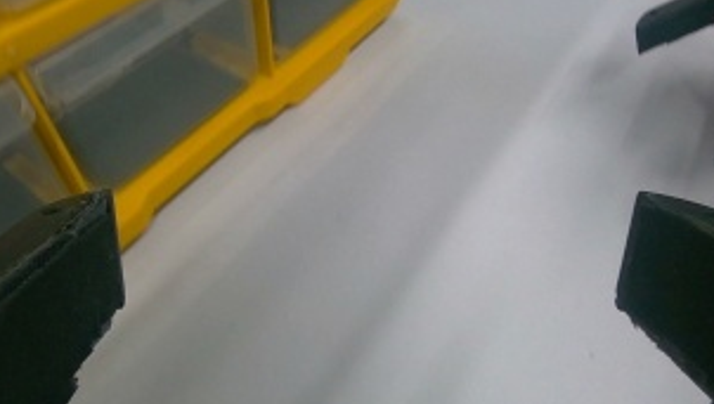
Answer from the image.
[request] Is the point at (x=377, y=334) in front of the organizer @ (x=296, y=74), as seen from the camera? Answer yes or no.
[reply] yes
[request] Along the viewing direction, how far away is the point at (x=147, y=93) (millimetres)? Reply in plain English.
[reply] In this image, the depth of the point at (x=147, y=93) is roughly 217 mm.
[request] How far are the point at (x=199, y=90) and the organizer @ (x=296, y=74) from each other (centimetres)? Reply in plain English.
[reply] A straight line from the point at (x=199, y=90) to the organizer @ (x=296, y=74) would be 6.4 cm long.
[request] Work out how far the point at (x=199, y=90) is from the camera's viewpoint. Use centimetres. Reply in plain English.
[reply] In camera coordinates, the point at (x=199, y=90) has a depth of 24.5 cm.
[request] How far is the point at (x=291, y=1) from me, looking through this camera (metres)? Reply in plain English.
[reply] The z-distance from the camera to the point at (x=291, y=1) is 0.271 m.
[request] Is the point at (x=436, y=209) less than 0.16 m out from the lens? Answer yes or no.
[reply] no
